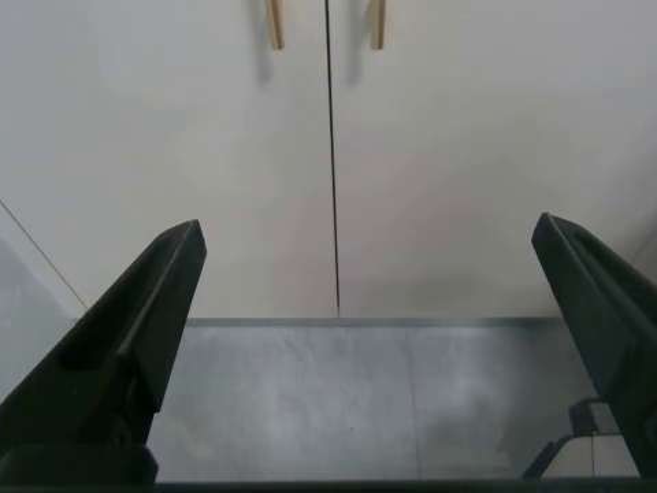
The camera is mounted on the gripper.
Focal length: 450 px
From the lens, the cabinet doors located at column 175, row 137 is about 43.2 centimetres away.
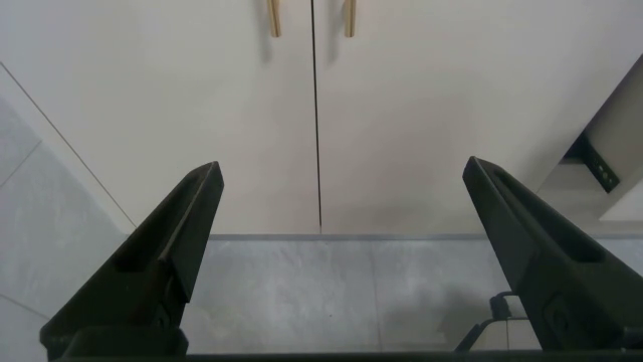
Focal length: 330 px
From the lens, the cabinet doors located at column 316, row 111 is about 44.9 centimetres away.
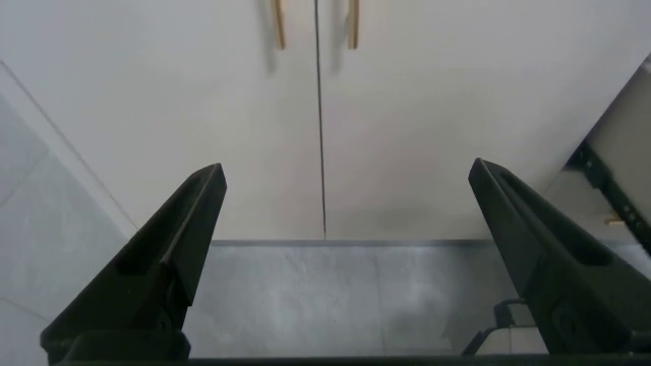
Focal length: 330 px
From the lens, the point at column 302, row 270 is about 74.4 centimetres away.
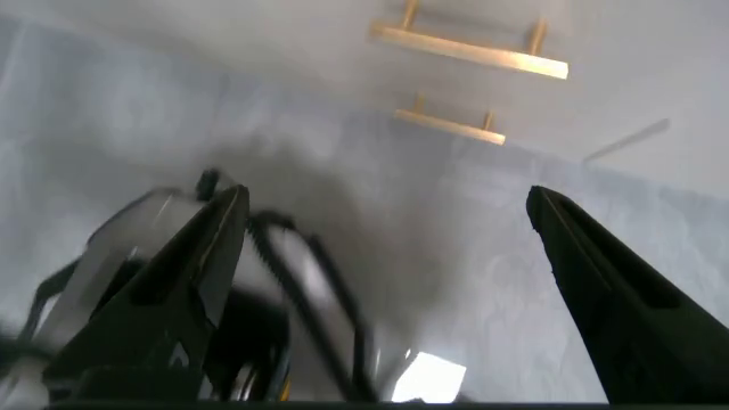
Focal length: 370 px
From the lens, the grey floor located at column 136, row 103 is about 79.0 centimetres away.
